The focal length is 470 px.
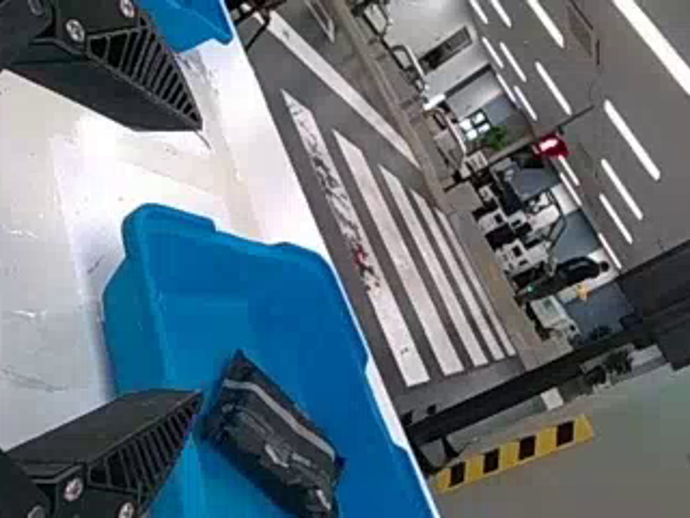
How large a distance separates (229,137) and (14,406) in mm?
440

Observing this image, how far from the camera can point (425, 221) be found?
550.4cm

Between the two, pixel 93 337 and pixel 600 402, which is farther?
pixel 600 402

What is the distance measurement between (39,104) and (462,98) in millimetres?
9109

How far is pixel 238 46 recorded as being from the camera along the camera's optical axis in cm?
83.3

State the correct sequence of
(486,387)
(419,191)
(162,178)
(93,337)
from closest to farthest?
(93,337) < (162,178) < (486,387) < (419,191)

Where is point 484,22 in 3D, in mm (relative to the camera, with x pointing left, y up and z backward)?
(-2414, 4098, -7928)

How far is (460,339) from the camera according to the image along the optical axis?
4151mm

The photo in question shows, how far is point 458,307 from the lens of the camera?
465.3 centimetres

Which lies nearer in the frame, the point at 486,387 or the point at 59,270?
the point at 59,270

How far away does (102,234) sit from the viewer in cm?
36.7

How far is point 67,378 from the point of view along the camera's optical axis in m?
0.287

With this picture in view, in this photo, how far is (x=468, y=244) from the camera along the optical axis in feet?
24.314

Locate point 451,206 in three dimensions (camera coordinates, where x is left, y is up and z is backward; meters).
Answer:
(-1.650, 0.814, -7.131)

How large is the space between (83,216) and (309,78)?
14.013 feet

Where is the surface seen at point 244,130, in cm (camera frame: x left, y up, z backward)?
(14.2, 18.3, -67.5)

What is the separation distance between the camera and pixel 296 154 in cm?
301.2

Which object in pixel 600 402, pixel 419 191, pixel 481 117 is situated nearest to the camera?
pixel 600 402

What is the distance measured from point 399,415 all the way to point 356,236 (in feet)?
4.226

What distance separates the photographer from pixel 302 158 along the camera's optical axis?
10.118ft

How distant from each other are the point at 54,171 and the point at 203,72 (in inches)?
13.71

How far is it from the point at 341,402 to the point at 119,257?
23.0 cm

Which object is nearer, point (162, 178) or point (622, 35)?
point (162, 178)
